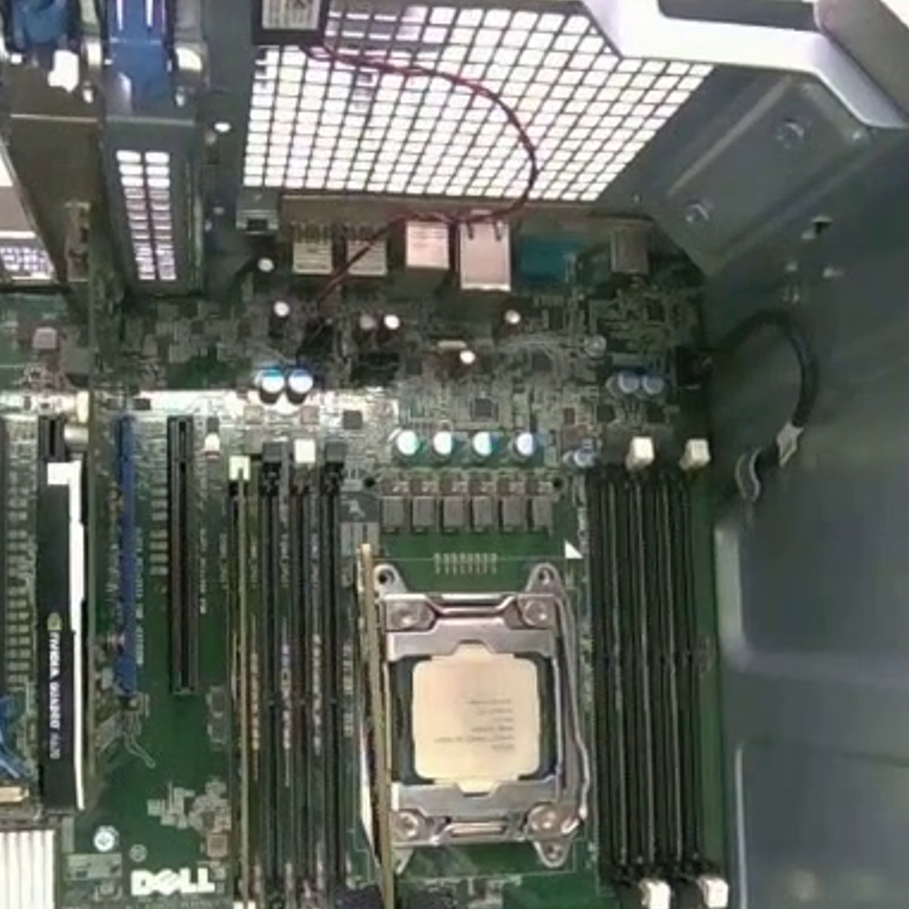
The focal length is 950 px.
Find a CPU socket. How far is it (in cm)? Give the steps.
Pixel: (487, 750)
Edges: (477, 593), (492, 843)
Apparent size = sqrt((492 - 477)**2 + (843 - 593)**2) = 250 px
Physical size ~ 8.3 cm
Depth = focal length * physical size / apparent size = 950 * 8.3 / 250 = 31.5 cm
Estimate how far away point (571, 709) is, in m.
0.32
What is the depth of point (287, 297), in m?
0.32
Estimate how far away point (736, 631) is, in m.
0.33
